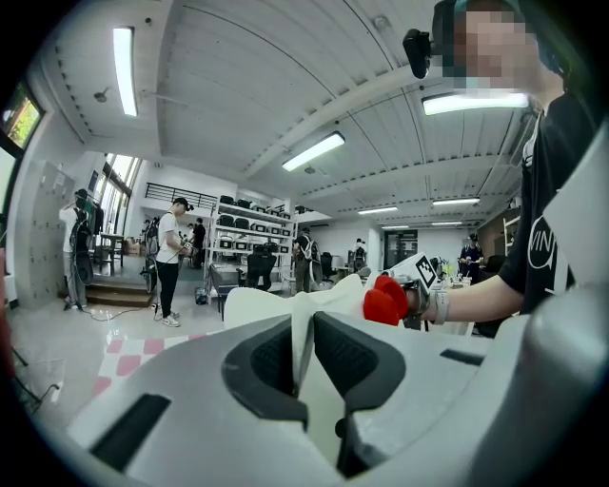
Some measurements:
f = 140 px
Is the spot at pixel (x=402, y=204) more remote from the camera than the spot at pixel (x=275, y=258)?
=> yes
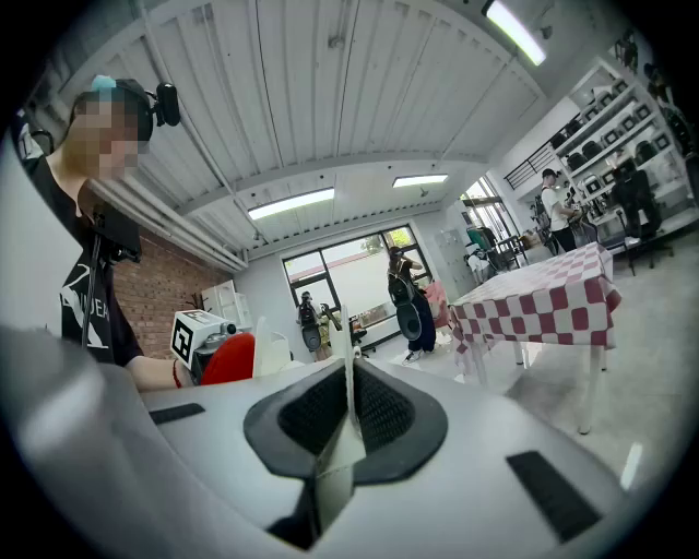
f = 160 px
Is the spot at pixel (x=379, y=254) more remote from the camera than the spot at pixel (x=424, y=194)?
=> yes
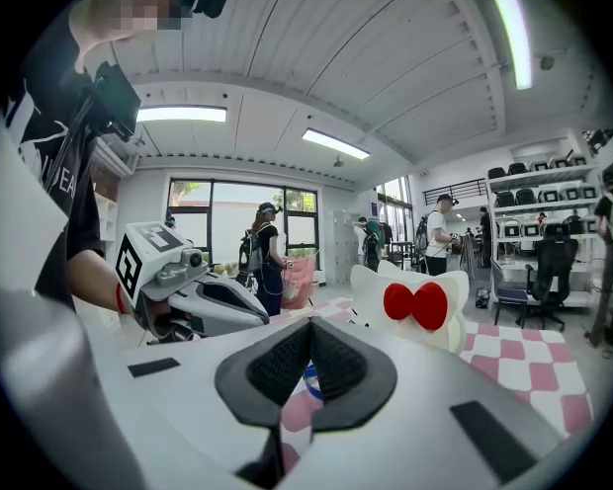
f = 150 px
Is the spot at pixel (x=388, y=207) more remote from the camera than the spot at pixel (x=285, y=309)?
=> yes
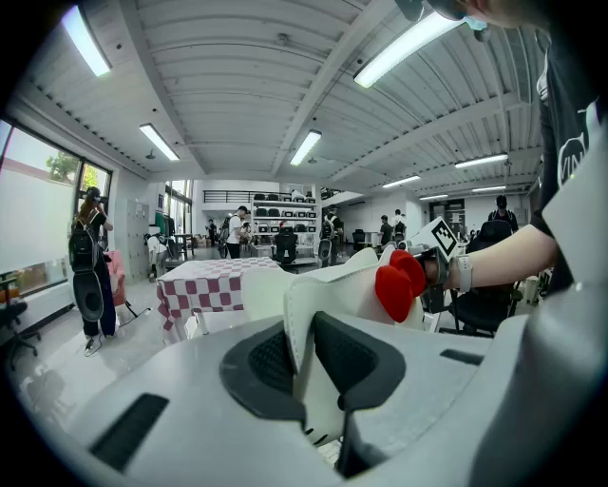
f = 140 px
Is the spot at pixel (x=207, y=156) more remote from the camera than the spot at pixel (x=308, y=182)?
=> no
